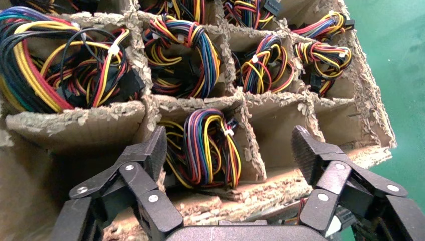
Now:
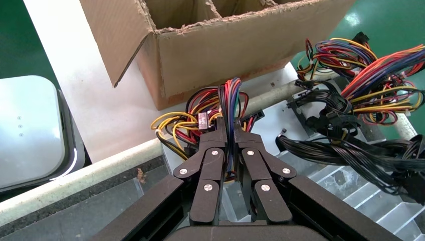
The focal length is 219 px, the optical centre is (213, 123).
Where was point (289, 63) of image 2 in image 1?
hidden
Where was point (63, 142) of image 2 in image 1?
out of view
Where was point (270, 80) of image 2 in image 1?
hidden
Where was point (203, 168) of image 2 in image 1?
on the gripper
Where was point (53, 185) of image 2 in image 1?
out of view
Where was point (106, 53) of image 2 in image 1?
out of view
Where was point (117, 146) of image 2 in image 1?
out of view
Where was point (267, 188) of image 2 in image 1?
on the gripper
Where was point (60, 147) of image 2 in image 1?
out of view
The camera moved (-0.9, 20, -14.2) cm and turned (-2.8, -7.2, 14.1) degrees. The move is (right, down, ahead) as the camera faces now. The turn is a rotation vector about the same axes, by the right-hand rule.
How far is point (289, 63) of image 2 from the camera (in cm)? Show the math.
Match in image 1: hidden, so can't triangulate
Depth ≈ 63.0 cm
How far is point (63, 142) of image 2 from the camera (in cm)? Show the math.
Match in image 1: out of view, so can't triangulate
Depth ≈ 83.8 cm
